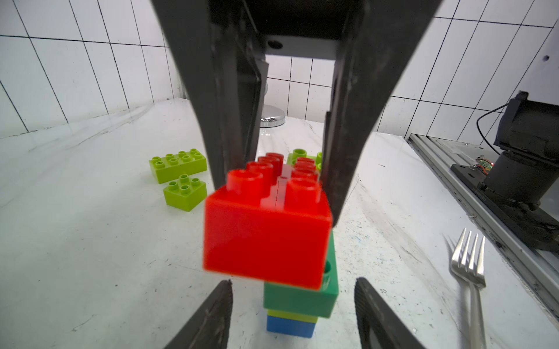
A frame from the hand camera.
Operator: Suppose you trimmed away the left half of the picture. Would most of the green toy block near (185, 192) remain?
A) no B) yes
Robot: A
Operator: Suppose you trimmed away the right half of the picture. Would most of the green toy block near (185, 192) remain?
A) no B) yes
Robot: B
